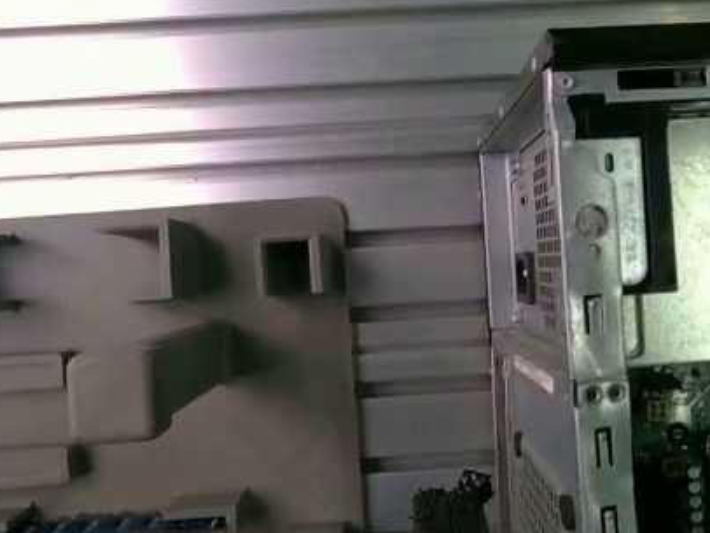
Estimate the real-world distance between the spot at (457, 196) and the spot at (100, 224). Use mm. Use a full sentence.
The Euclidean distance from the spot at (457, 196) to the spot at (100, 224) measures 186mm.

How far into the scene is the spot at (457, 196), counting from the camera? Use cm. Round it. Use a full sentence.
Along the camera's viewing axis, the spot at (457, 196) is 37cm out.

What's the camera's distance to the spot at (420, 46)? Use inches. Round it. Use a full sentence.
The spot at (420, 46) has a depth from the camera of 14in.

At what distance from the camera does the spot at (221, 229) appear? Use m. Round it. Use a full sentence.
Measured from the camera, the spot at (221, 229) is 0.36m away.

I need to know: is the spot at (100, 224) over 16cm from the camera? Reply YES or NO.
YES.

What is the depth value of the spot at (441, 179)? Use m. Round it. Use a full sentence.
The spot at (441, 179) sits 0.37m from the camera.

